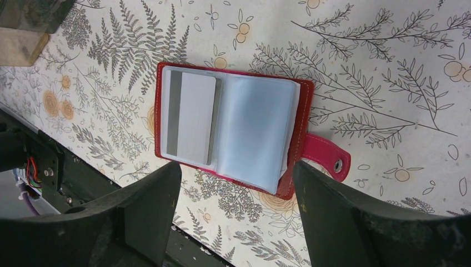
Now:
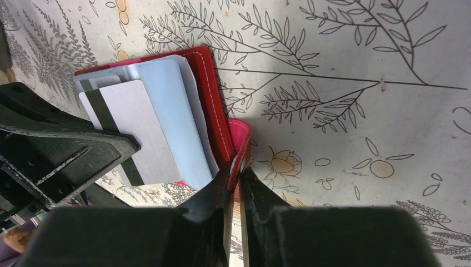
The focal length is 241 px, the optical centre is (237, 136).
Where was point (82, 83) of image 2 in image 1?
[172, 73]
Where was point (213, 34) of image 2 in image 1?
[316, 71]
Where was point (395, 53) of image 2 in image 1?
[427, 110]
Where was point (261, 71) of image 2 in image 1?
[342, 101]
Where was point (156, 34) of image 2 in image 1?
[266, 57]
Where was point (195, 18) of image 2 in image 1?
[306, 57]
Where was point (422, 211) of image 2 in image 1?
[420, 204]
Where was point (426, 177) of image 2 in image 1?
[426, 183]
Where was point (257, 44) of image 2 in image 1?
[346, 85]
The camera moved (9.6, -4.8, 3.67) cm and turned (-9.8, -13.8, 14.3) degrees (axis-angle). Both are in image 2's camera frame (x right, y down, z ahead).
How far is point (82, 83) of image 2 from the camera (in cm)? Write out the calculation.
In image 1: (172, 73)
Lens distortion: small
With the camera's turn undone = (172, 73) rotated by (9.8, 13.8, -14.3) degrees = (211, 42)
Shift in x = 211 - 82 = 129 px
Pixels from centre = 211 - 237 = -26 px
Depth = (focal length × move right - pixels from centre × move ahead) / shift = (241 × 9.6 - (-26) × 3.67) / 129 = (2313.6 - (-95.42)) / 129 = 2409.02 / 129 = 18.7 cm
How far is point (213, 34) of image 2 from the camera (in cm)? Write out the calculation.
In image 1: (316, 71)
Lens distortion: small
With the camera's turn undone = (316, 71) rotated by (9.8, 13.8, -14.3) degrees = (367, -16)
Shift in x = 367 - 213 = 154 px
Pixels from centre = 367 - 237 = 130 px
Depth = (focal length × move right - pixels from centre × move ahead) / shift = (241 × 9.6 - 130 × 3.67) / 154 = (2313.6 - 477.1) / 154 = 1836.5 / 154 = 11.9 cm
